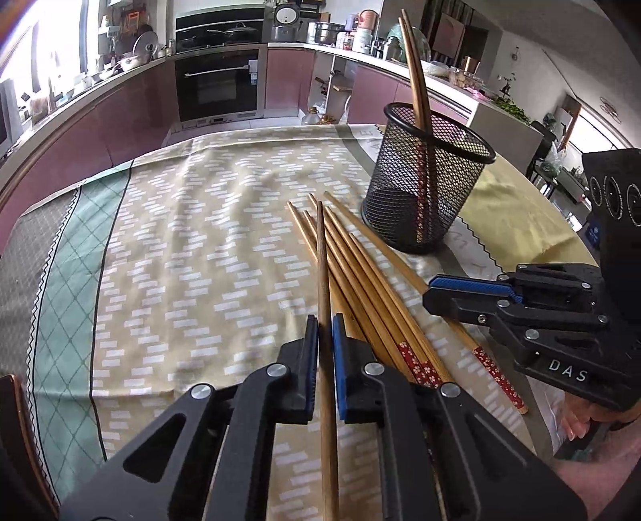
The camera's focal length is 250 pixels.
**Checking: how far is the oven near (218, 83) from my camera right now, in mm?**
1633

**How far are the oven near (218, 83) and the plain wooden chopstick near (322, 260) from each other, in mm?**
2330

**At what distance from the camera does point (221, 83) appear, in mm?**
1639

**How far is the plain wooden chopstick near (322, 260) from where the picture was taken, in mm?**
157

**Give the depth of the patterned tablecloth near (192, 241) relative to the camera. Use mm.**
170

**If you stretched a string from the patterned tablecloth near (192, 241) straight to point (221, 83), how long would it be, in mm?**
2274

**camera to point (490, 133) distance pls
Use mm.**
612

**Depth reading at point (412, 181), in mm?**
151

